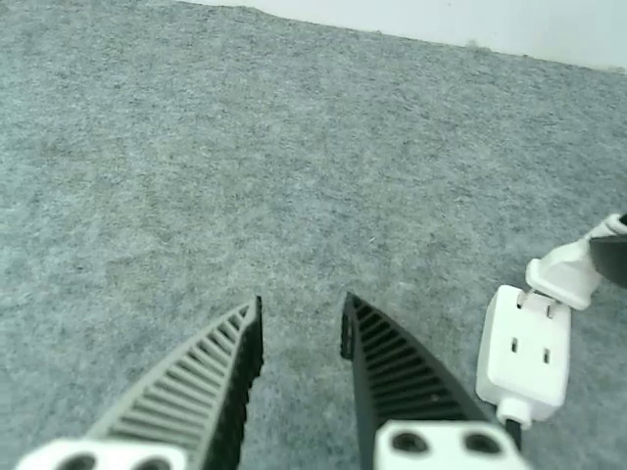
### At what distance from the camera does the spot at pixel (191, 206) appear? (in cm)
~17.6 cm

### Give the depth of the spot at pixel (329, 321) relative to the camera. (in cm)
~16.3 cm

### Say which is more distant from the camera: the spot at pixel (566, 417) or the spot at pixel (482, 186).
the spot at pixel (482, 186)

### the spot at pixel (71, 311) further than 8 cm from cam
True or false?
true

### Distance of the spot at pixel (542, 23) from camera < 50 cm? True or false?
true

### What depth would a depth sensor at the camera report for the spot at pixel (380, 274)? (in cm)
~17.4 cm

